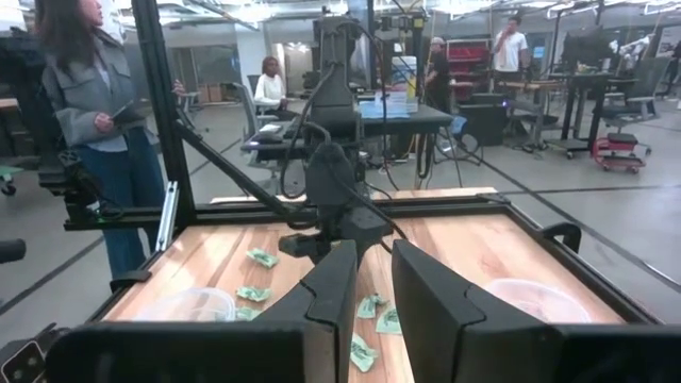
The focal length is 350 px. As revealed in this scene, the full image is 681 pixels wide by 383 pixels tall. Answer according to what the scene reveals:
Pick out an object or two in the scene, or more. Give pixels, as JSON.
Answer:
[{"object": "grey jacket", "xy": [90, 97]}]

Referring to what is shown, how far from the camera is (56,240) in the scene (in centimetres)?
274.4

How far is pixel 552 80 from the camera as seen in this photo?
161.96 inches

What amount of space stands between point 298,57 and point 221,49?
92.6cm

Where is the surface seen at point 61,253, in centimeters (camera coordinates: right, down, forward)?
(-208.6, 44.5, 254.1)

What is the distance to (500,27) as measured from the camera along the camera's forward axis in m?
3.943

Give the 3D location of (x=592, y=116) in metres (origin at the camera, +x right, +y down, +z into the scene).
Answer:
(3.137, -0.969, 4.279)

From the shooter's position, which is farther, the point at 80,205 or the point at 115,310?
the point at 80,205

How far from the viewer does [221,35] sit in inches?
151.51

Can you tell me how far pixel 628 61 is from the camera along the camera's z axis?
3.965m

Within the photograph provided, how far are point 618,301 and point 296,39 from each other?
3.981 m

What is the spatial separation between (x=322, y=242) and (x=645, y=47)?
5.210m

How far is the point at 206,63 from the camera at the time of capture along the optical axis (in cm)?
393.8

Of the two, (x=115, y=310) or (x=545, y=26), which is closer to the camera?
(x=115, y=310)

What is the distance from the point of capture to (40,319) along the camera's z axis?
186.6 centimetres

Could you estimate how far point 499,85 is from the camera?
4151mm

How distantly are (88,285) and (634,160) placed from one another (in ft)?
17.218

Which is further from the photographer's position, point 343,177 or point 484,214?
point 484,214
